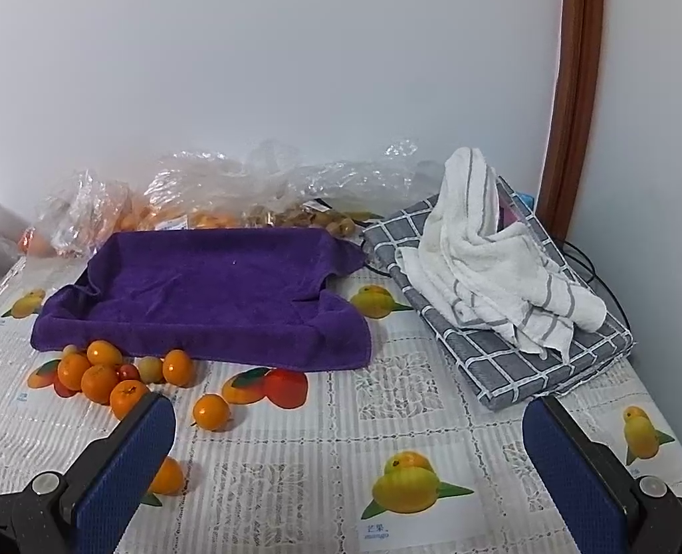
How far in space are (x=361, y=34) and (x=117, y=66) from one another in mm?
402

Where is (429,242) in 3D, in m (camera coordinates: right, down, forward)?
(0.111, -0.043, 0.507)

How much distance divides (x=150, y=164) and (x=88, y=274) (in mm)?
248

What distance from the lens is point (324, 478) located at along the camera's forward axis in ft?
0.984

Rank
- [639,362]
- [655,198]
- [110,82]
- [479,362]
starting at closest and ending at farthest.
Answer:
[479,362], [655,198], [639,362], [110,82]

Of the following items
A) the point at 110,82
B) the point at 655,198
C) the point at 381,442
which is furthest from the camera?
the point at 110,82

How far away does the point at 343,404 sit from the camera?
14.30 inches

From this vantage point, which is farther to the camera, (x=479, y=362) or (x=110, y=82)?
(x=110, y=82)

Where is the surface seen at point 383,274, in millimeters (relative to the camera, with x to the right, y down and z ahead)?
(55, -3, 536)

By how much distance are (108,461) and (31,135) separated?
80.5 centimetres

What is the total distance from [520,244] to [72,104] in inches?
29.00

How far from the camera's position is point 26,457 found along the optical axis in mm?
278

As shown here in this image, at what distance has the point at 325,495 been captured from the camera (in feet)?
0.939

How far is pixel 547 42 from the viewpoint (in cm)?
54.1

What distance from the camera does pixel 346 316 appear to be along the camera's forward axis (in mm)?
406

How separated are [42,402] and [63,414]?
0.127 feet

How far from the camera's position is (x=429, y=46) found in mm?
554

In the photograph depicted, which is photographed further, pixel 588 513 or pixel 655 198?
pixel 655 198

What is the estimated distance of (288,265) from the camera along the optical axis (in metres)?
0.545

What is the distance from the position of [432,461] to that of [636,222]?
45.5cm

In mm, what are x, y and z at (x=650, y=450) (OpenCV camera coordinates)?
(302, 169, 289)

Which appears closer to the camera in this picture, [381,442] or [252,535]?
[252,535]

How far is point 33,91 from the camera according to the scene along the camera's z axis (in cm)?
53.6
